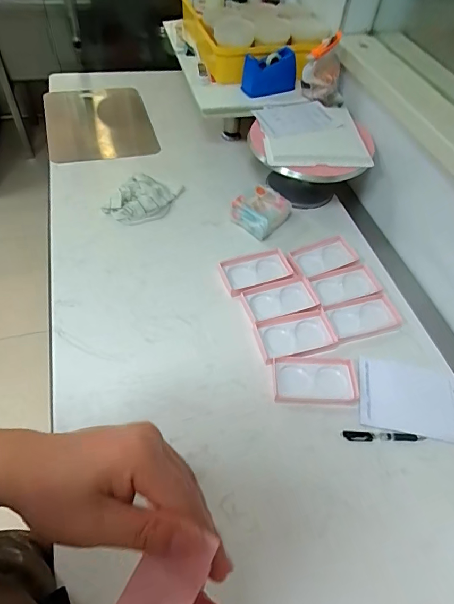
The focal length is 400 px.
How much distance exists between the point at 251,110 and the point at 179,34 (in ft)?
1.644

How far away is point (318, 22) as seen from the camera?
1.146 m

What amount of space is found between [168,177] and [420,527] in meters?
0.925

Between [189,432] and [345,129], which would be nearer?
[189,432]

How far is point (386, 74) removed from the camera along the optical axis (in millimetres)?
995

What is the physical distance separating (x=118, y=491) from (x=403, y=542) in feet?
1.716

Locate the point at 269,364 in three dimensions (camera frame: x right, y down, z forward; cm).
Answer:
(7.7, 11.4, 72.3)

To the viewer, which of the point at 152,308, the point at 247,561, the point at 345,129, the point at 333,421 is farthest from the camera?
the point at 345,129

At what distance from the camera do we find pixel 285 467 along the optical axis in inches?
25.02

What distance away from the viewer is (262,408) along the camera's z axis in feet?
2.235

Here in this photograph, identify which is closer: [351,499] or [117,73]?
[351,499]

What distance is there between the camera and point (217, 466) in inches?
24.87

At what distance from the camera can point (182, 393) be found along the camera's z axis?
688 mm

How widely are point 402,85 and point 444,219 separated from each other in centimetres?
34.7

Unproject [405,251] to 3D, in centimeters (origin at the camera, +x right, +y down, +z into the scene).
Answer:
(48.3, -13.6, 107.6)

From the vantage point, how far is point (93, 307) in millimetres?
782

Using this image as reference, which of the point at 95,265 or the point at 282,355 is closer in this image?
the point at 282,355

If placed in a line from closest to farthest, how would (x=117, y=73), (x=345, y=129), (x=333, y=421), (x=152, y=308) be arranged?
(x=333, y=421), (x=152, y=308), (x=345, y=129), (x=117, y=73)

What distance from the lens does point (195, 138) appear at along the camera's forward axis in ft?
4.100

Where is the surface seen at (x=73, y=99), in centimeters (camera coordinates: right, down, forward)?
(-51.6, -68.3, 133.9)

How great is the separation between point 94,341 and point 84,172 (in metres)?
0.594

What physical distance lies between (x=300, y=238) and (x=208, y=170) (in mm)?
314

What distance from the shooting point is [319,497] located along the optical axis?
0.611 metres
